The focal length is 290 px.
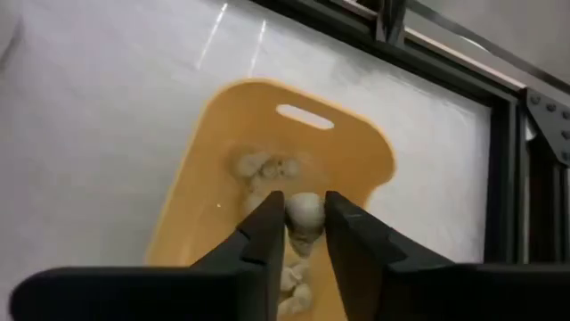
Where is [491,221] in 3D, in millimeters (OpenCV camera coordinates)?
(175, 52, 240)

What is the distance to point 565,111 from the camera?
0.974 feet

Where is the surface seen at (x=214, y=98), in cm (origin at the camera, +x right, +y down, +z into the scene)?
(-3.1, -2.8, 13.2)

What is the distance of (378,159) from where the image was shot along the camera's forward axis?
166 mm

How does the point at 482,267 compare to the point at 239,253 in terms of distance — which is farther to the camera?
the point at 239,253

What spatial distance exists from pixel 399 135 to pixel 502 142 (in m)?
0.102

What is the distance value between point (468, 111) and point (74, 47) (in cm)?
31.2

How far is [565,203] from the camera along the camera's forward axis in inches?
10.40

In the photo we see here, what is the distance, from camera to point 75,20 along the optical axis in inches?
7.11

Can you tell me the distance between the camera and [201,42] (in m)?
0.203

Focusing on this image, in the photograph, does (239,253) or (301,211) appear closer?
(239,253)

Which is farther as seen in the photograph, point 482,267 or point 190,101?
point 190,101

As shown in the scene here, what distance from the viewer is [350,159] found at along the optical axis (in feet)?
0.557

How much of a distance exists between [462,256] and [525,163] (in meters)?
0.107

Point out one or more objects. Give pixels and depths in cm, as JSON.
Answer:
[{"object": "tan trinket", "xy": [303, 217], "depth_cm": 10.0}]

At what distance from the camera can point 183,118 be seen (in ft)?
0.624

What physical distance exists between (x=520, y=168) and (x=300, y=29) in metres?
0.226

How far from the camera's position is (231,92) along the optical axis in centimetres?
13.8
